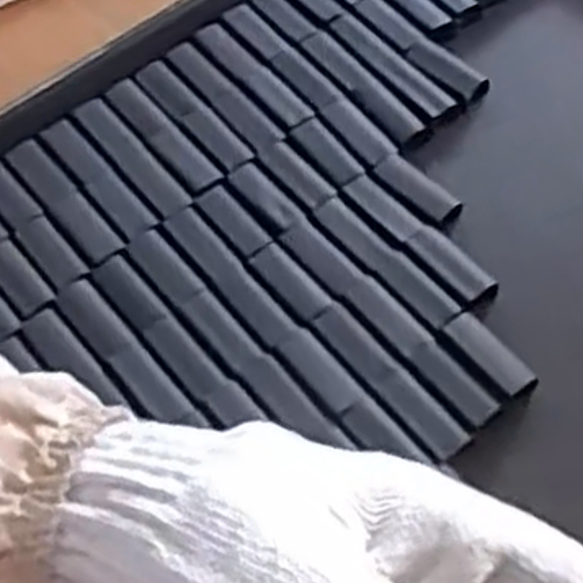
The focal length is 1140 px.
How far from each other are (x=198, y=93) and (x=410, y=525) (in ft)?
0.74

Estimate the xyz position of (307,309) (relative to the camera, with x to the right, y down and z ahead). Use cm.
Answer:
(0.5, 0.6, 39.2)

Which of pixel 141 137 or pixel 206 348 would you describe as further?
pixel 141 137

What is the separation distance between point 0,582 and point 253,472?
63mm

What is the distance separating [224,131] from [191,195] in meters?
0.03

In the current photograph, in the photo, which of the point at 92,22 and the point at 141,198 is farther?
the point at 92,22

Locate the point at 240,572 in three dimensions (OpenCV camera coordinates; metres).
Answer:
(-0.011, 0.058, 0.246)

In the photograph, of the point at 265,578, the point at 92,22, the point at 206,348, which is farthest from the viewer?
the point at 92,22

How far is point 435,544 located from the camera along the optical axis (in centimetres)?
26.1

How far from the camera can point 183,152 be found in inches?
16.56

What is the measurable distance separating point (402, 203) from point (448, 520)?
173 millimetres

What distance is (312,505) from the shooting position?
25.8 centimetres

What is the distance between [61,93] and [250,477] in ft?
0.73

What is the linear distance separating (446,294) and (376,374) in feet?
0.13

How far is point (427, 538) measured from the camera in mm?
262

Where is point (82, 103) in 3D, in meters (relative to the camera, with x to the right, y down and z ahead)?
(-0.081, -0.072, 0.433)

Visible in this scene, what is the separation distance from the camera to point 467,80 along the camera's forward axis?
0.44m

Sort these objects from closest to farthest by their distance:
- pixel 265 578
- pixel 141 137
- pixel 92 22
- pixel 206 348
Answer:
1. pixel 265 578
2. pixel 206 348
3. pixel 141 137
4. pixel 92 22

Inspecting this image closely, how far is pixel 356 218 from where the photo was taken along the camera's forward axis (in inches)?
16.14

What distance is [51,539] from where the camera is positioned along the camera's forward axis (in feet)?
0.86

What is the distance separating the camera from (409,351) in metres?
0.38

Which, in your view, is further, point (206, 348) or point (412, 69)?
point (412, 69)

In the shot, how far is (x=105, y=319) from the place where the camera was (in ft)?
1.27
